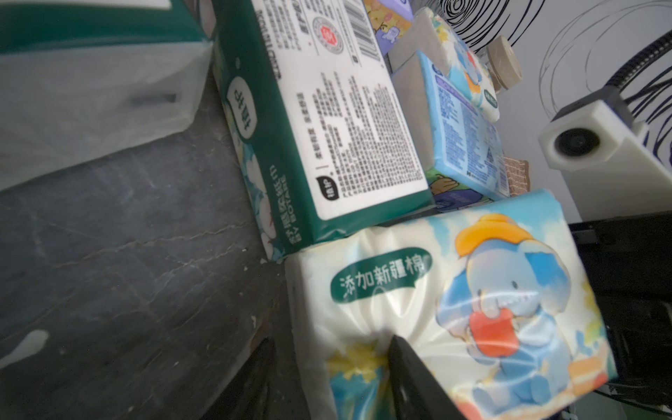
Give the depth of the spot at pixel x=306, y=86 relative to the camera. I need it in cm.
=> 9 centimeters.
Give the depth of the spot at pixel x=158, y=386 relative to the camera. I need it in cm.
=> 9 centimeters.
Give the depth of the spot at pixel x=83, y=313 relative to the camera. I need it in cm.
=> 8 centimeters.
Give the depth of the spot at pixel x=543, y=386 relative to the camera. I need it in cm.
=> 11 centimeters.
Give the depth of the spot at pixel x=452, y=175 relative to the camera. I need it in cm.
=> 17 centimeters.
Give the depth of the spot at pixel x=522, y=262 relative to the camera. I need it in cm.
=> 12 centimeters.
